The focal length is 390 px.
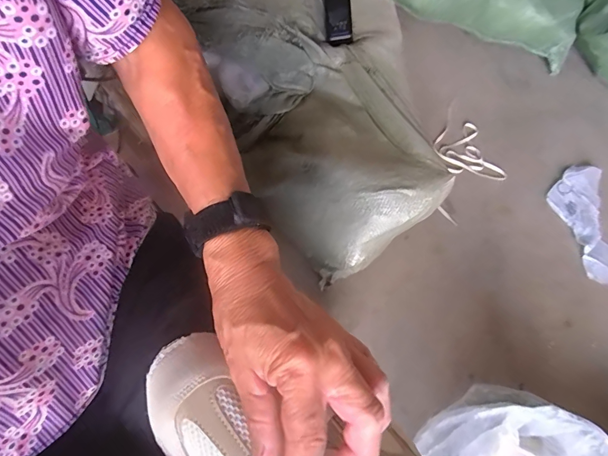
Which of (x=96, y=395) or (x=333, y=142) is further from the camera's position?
(x=333, y=142)

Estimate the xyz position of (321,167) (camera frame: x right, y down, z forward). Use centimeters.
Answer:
(2.8, -10.3, 66.0)

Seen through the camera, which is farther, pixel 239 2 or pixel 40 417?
pixel 239 2

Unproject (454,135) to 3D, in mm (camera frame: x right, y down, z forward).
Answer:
(377, -236, 1022)

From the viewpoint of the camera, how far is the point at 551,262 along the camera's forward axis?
33.99 inches

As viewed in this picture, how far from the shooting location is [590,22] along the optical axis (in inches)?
43.15

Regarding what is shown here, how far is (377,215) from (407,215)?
47 millimetres

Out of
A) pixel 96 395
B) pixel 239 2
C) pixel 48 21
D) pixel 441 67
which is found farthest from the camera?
pixel 441 67

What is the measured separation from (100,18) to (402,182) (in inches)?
20.44

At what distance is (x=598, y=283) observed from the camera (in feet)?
2.805

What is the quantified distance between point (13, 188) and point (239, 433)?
0.197 metres

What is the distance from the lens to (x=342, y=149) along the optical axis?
2.319ft

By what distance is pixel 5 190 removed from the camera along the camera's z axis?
199 millimetres

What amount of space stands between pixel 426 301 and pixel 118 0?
78.5 centimetres

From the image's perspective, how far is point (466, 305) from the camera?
32.25 inches

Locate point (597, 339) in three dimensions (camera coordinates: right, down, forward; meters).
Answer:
(0.541, 0.204, 0.806)

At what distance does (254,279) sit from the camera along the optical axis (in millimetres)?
247

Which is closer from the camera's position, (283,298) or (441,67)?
(283,298)

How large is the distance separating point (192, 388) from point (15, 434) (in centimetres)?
10.9

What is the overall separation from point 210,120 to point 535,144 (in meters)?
1.021

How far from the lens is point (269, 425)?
24.0 centimetres

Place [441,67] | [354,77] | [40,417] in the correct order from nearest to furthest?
[40,417] < [354,77] < [441,67]

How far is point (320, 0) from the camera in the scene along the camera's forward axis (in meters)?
0.821
